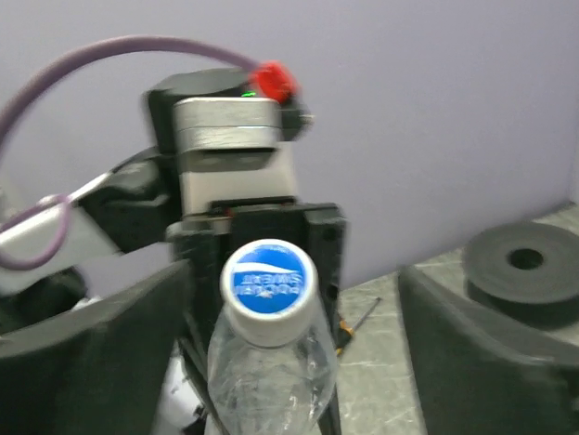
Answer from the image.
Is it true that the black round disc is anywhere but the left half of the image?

yes

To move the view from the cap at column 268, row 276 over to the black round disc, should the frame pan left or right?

right

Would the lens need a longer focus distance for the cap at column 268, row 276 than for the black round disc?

no

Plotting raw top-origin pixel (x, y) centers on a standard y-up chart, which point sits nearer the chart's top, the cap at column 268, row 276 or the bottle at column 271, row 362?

the bottle

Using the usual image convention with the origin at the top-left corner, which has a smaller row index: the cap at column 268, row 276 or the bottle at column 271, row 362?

the cap

